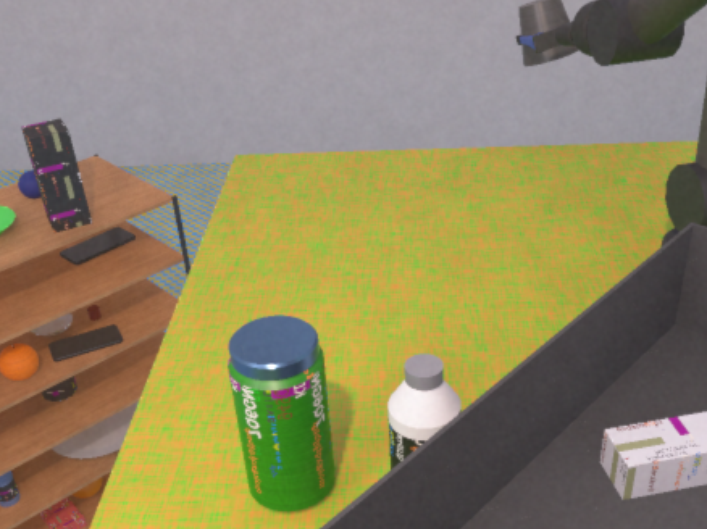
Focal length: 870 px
The jar seen at 283,412 is how far from point 580,429? (Unit: centimetres) No need to be exact. Spell it out.
Answer: Twenty-nine centimetres
If I'm looking through this camera, how far away is the jar seen at 283,412? (Unit: centimetres) No need to be exact. Spell it out.
Answer: Sixty-five centimetres
What's the range from the camera to the cup seen at 541,21? (Unit: centimetres) No need to be exact. Spell it out.
Answer: One hundred thirty centimetres
Estimate how far from the lens point 690,249 is. (Unit: centimetres) No need to be exact. Spell it out.
Answer: Eighty-six centimetres
Nearer to camera: point 580,429, or point 599,270?
Answer: Point 580,429
Need the farther of point 247,408 and point 612,33 from the camera.
Answer: Point 612,33
